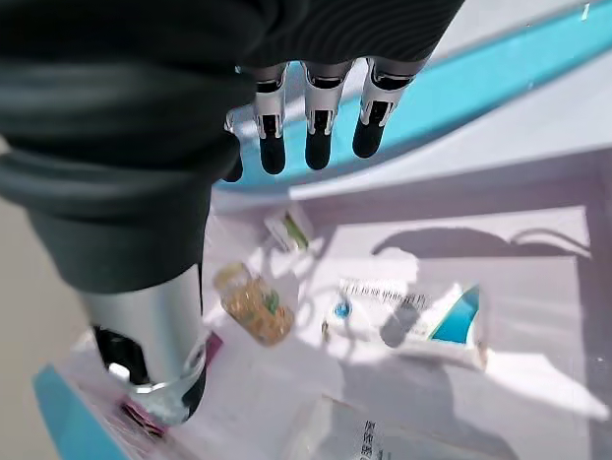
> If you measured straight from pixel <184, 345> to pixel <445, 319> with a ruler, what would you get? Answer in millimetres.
About 208 mm
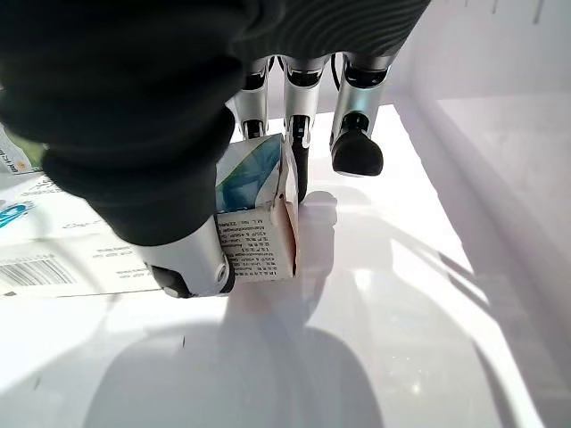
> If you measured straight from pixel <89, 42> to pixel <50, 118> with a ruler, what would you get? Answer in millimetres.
About 13 mm
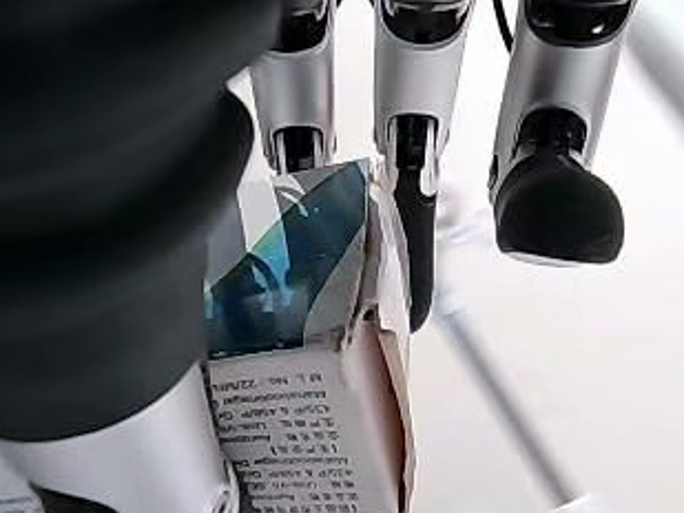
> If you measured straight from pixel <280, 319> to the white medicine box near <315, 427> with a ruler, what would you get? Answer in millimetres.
About 13 mm
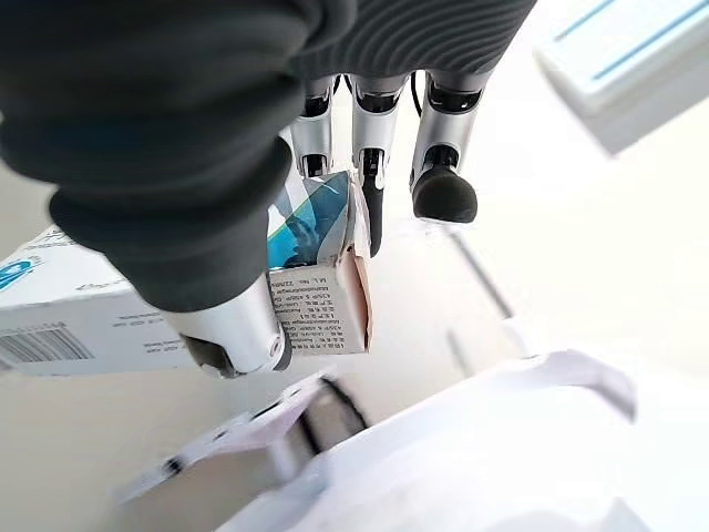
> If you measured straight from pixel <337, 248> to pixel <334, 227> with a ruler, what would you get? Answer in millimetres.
About 7 mm
